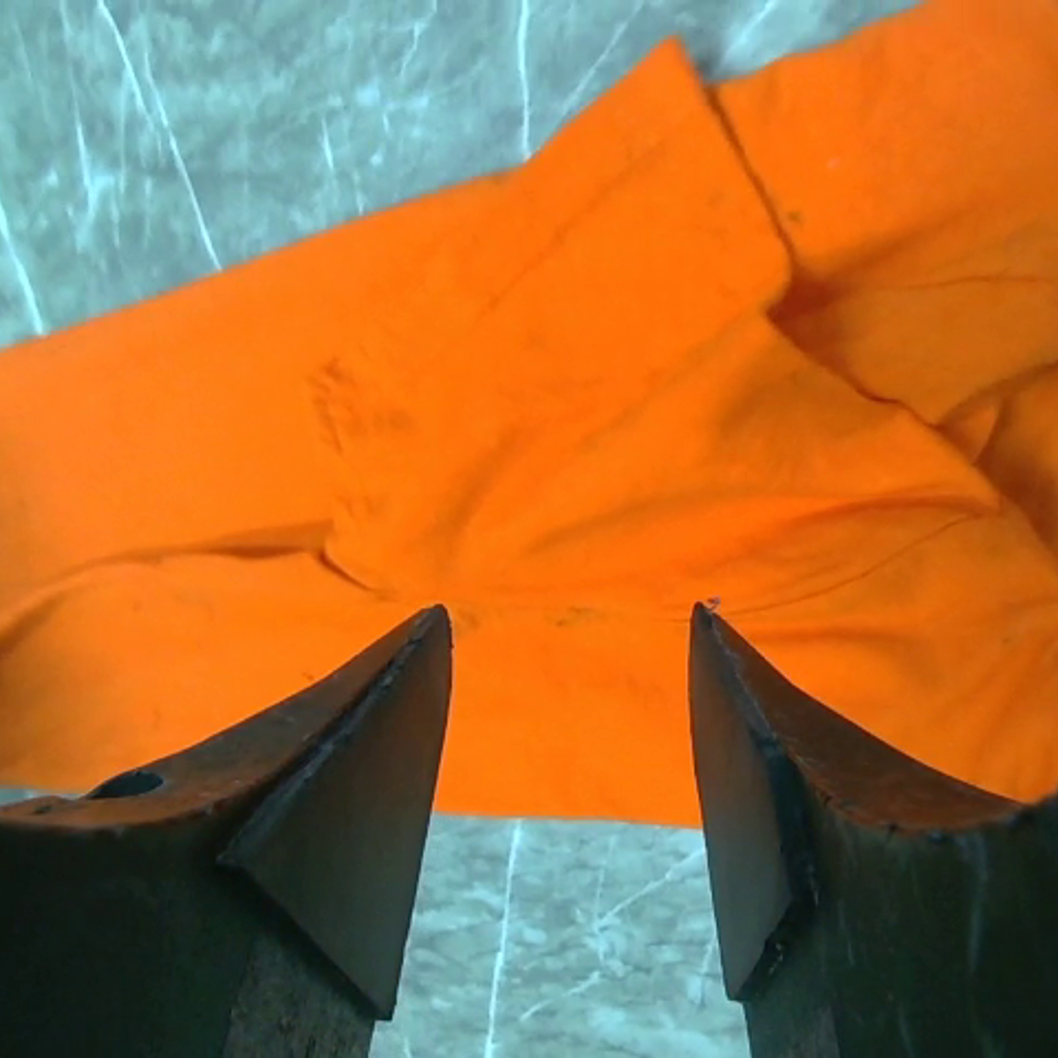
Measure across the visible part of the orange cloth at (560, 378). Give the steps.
Physical size ~ 21.2 cm
Edge pixels: (560, 133), (560, 816)
Size in pixels = 816 - 133 = 683 px
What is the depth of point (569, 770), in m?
0.283
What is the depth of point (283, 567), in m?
0.297
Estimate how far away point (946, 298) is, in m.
0.189
